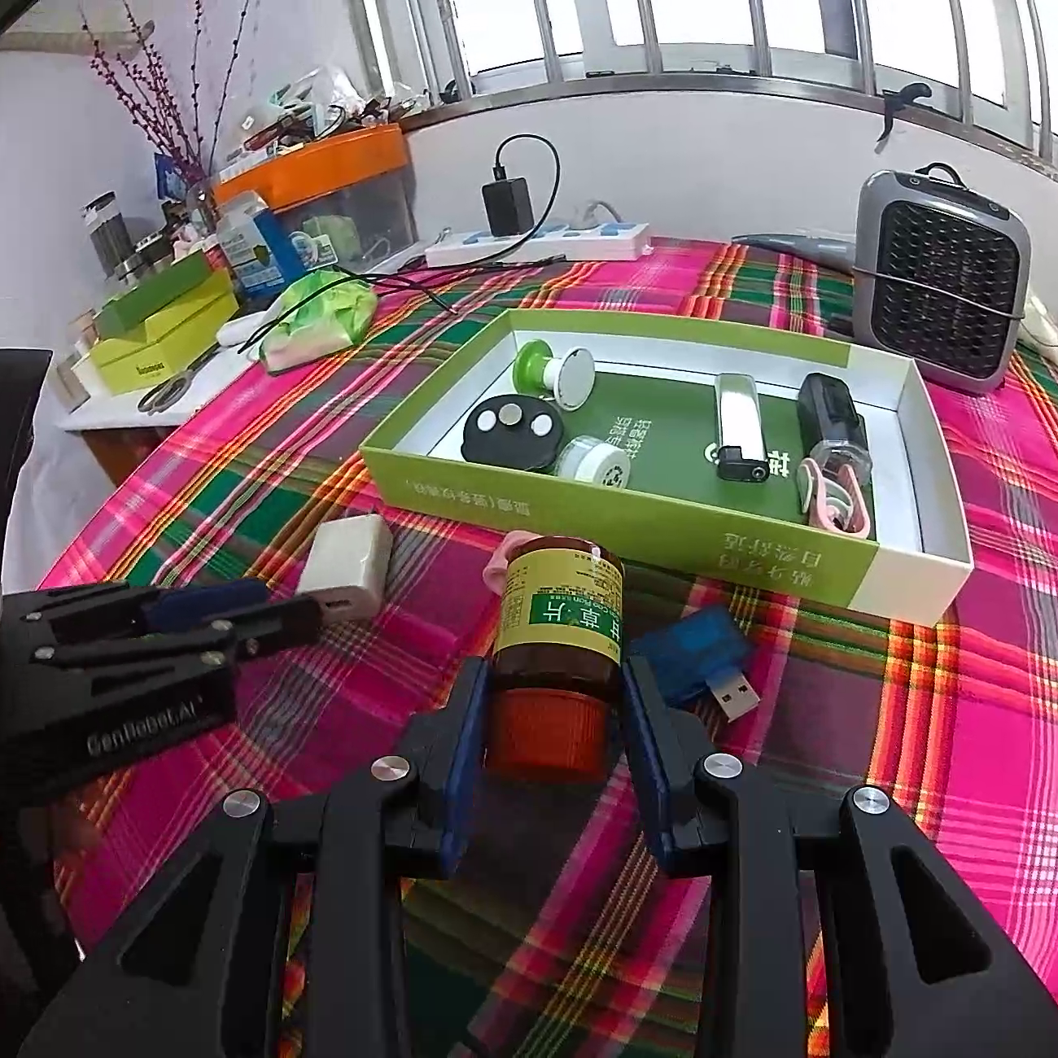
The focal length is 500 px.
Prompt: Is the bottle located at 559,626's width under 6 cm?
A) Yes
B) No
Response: A

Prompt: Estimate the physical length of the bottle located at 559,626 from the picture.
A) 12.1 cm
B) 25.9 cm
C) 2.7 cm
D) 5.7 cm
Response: D

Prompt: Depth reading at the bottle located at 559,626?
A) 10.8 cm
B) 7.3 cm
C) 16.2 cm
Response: A

